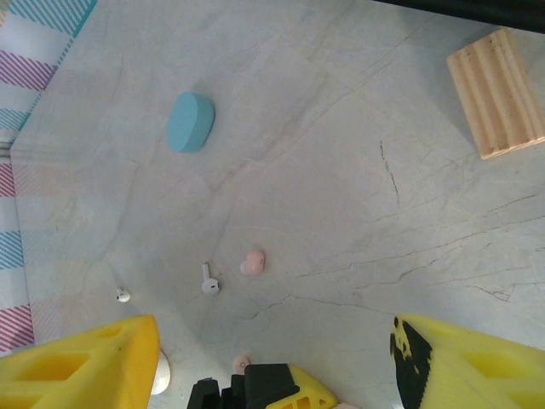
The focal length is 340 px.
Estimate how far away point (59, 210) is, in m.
0.591
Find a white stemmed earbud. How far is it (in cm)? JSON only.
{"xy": [209, 282], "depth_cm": 32.2}
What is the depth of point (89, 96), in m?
0.500
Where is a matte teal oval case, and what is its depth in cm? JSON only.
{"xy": [189, 122], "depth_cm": 31.1}
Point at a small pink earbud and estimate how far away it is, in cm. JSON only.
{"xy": [253, 262], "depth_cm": 28.2}
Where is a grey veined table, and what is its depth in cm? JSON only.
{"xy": [358, 214], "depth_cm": 23.3}
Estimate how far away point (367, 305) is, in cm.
23.1
